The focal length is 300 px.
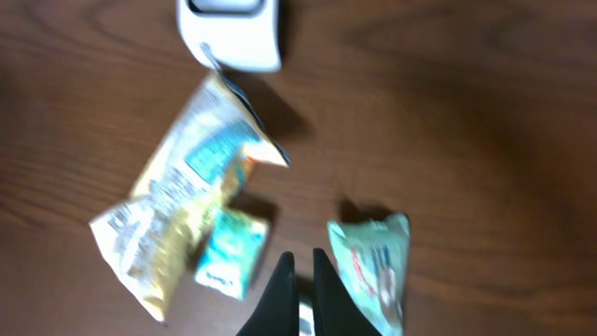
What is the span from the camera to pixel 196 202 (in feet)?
0.875

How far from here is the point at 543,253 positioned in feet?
0.884

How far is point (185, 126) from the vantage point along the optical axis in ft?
0.866

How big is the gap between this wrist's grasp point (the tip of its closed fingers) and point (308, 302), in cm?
21.6

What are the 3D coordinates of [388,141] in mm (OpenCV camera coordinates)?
(91, -25, 297)

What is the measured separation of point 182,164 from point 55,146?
0.671 feet

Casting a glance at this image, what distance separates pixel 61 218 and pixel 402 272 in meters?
0.355

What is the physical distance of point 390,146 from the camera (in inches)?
11.66

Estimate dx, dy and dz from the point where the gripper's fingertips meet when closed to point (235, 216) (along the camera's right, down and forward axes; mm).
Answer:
(-55, 10, 181)

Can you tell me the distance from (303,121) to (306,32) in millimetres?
97

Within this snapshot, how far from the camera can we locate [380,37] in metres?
0.309

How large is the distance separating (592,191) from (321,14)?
12.08 inches

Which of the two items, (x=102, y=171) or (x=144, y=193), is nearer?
(x=144, y=193)

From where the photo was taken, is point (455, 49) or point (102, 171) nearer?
point (455, 49)

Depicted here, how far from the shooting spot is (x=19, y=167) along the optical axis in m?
0.337

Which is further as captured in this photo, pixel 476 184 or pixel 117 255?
pixel 476 184

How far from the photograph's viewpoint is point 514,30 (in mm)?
293

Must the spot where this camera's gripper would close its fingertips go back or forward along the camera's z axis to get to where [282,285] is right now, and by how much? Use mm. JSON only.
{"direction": "back", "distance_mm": 22}

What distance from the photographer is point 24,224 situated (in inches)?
12.99

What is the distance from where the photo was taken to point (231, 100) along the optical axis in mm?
276

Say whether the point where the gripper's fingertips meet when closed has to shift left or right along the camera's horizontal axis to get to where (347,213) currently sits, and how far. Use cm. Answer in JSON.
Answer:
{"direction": "right", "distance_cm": 5.0}

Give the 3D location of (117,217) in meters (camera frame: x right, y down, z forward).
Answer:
(-0.166, 0.048, 0.279)

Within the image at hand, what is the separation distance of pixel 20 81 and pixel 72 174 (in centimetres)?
13.1

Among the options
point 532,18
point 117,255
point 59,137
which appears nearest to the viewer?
point 117,255

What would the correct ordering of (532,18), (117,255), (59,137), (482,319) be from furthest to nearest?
(59,137) → (532,18) → (482,319) → (117,255)

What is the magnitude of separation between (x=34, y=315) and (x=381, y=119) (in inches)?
16.39

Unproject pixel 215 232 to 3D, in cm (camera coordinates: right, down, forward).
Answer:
(-7.2, 6.0, 27.2)
